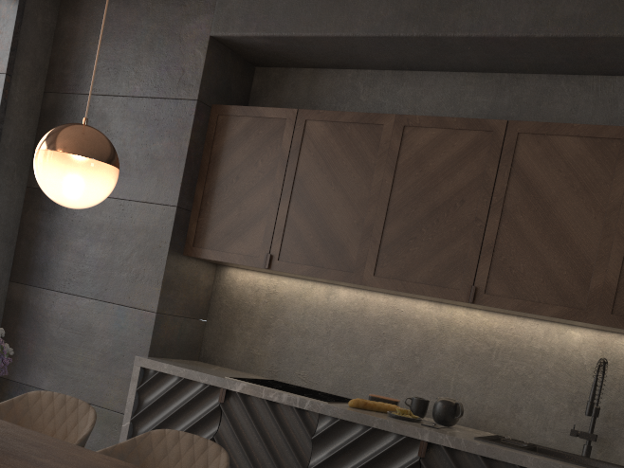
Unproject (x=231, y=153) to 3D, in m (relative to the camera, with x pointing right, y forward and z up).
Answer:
(-0.45, 4.74, 0.44)

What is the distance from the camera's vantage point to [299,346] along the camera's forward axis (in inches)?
186

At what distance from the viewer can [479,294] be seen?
3.94 meters

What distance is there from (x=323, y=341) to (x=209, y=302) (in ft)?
2.68

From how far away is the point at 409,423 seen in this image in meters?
3.82

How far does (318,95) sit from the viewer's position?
16.3 feet

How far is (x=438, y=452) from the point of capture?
3.67 meters

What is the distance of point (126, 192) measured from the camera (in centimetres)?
486

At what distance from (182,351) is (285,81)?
66.6 inches

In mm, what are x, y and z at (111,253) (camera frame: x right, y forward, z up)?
(-1163, 4838, -111)

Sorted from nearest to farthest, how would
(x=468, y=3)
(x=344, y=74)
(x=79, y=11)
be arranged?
1. (x=468, y=3)
2. (x=344, y=74)
3. (x=79, y=11)

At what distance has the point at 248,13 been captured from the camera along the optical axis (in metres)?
4.67

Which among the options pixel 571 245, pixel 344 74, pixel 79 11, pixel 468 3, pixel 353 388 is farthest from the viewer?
pixel 79 11

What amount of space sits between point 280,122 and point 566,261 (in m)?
1.70

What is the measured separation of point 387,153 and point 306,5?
35.3 inches

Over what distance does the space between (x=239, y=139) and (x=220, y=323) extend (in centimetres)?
109

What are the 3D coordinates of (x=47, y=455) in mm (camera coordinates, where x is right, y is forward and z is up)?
(-807, 2461, -671)

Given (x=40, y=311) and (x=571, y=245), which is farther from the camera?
(x=40, y=311)

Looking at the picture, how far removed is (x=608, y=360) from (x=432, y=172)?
1216 mm

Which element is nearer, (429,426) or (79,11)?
(429,426)

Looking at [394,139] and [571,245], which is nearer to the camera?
[571,245]

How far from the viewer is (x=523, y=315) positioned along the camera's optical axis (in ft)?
13.2

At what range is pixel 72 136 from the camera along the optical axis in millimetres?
2321
